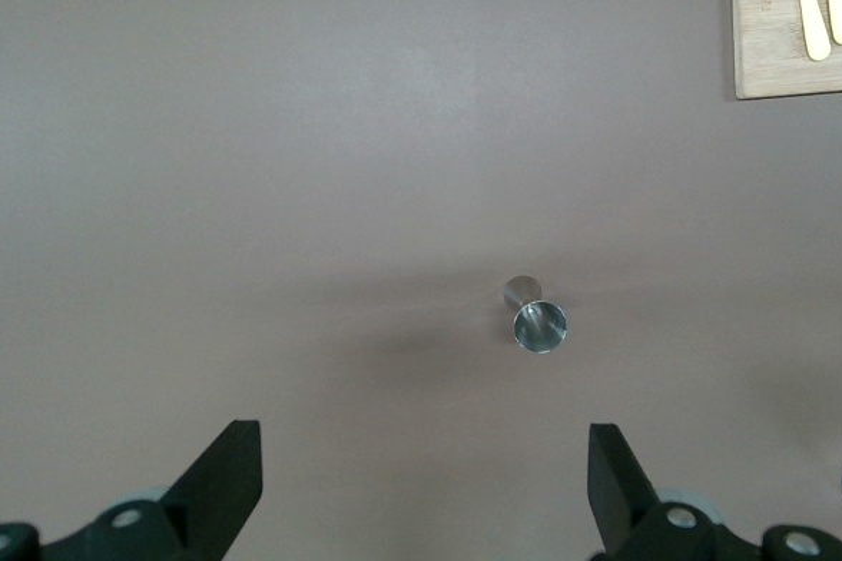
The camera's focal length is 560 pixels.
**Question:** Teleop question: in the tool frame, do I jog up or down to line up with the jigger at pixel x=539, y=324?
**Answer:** Down.

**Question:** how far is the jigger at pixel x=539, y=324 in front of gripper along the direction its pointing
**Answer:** About 13.0 inches.

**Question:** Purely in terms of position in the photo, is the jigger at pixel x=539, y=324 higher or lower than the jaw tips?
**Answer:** Higher.

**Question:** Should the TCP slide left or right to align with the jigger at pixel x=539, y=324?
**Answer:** Right.

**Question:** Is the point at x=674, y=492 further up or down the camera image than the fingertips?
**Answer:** Down.

